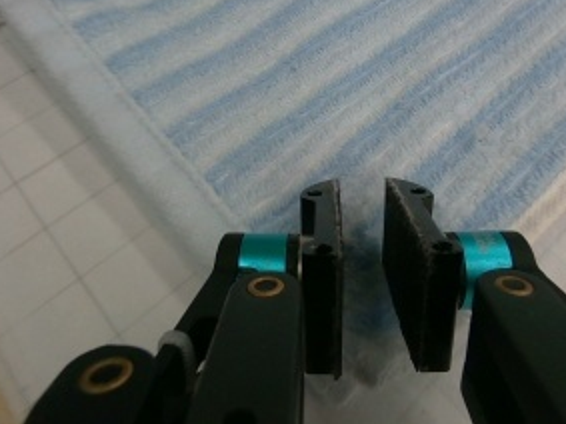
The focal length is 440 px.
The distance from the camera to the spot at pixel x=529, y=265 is 7 centimetres.
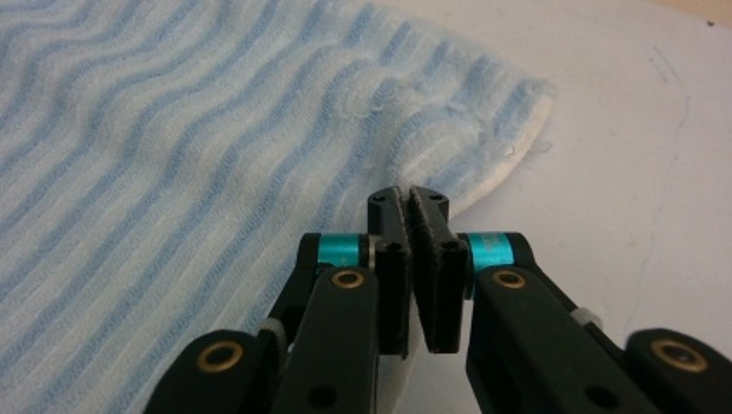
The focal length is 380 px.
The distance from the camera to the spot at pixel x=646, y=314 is 11 centimetres.
